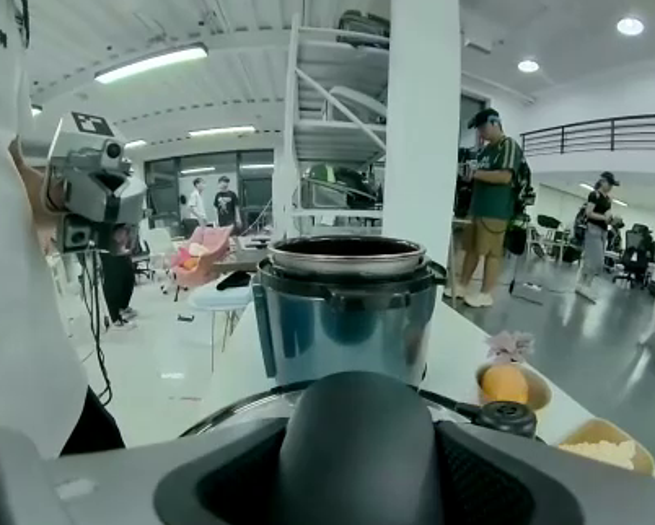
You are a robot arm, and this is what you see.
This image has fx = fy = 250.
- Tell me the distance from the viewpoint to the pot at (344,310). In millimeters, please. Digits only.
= 236
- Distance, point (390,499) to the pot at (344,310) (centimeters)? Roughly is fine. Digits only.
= 18
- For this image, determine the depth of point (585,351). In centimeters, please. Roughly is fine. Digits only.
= 113
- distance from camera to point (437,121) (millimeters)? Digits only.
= 909
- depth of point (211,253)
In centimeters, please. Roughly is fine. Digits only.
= 296
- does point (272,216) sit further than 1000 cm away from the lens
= Nope.
